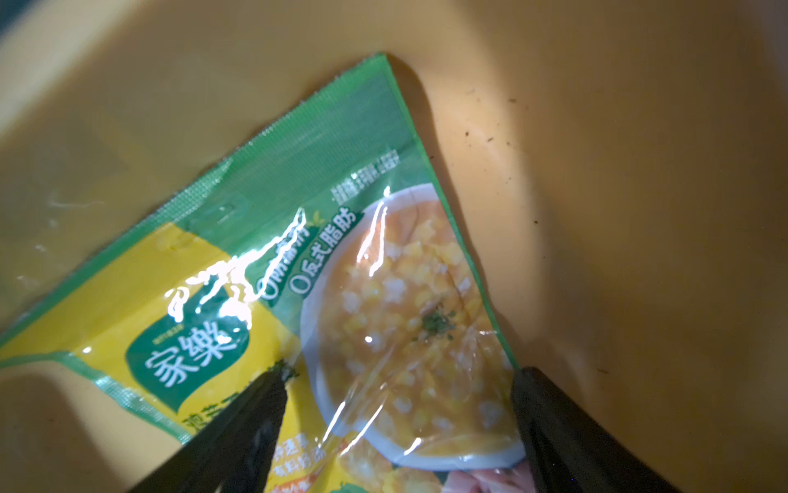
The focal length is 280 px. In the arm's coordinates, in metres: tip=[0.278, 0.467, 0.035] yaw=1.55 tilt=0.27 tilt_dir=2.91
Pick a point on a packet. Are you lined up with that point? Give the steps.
Packet: at (302, 262)
Spot straight below the gripper: (393, 376)
Error right in the picture ≈ -0.032 m
Error up in the picture ≈ 0.041 m
Picture right, in the arm's axes = (cos(yaw), sin(yaw)) = (cos(1.55), sin(1.55)) = (0.021, 1.000)
Picture up, in the arm's axes = (-sin(yaw), cos(yaw)) = (-1.000, 0.021)
Move = error right × picture right + error up × picture up = -0.032 × (0.021, 1.000) + 0.041 × (-1.000, 0.021) = (-0.042, -0.031) m
Goal = tip + move = (0.278, 0.467) + (-0.042, -0.031) = (0.236, 0.436) m
Distance to move = √((-0.042)² + (-0.031)²) = 0.052 m
Lined up (within 0.02 m)? 0.052 ≥ 0.02, so no
